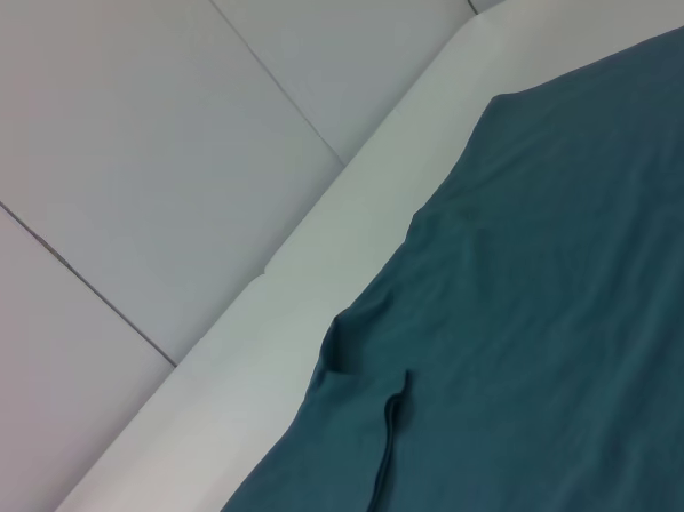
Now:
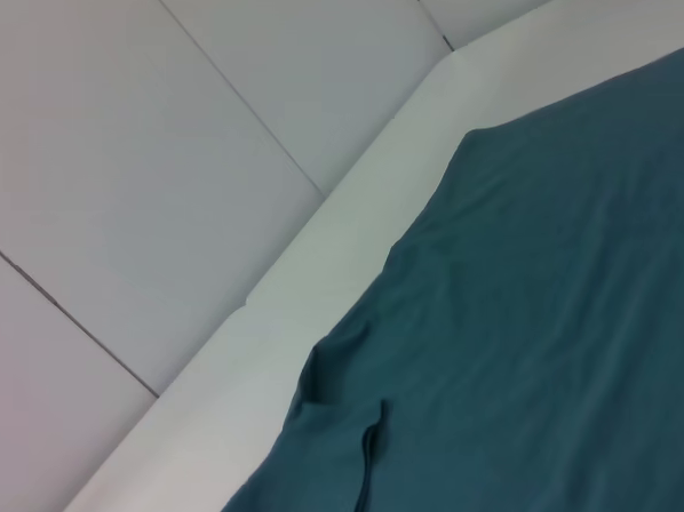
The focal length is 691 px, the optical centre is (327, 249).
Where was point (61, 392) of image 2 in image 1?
[80, 360]
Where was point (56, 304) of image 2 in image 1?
[74, 272]
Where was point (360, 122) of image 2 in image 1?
[381, 89]
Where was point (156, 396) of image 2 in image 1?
[173, 365]
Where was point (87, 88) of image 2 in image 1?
[103, 52]
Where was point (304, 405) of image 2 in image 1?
[327, 374]
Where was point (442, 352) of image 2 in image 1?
[468, 322]
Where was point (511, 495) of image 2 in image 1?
[543, 468]
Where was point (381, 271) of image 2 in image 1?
[404, 241]
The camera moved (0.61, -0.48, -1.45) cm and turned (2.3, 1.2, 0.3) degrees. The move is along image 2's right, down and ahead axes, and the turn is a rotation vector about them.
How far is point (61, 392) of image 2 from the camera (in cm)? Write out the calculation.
In image 1: (80, 360)
Lens distortion: small
Without the rotation = (80, 360) rotated by (-2.3, -1.2, -0.3) degrees = (62, 391)
Parallax in x = 62 - 61 = 1 px, too small to triangulate
Depth by eye ≈ 82.6 cm
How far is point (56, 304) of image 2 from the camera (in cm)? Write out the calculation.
In image 1: (74, 272)
Lens distortion: small
Without the rotation = (74, 272) rotated by (-2.3, -1.2, -0.3) degrees = (57, 301)
Parallax in y = 301 - 304 = -3 px, too small to triangulate
Depth by eye ≈ 82.8 cm
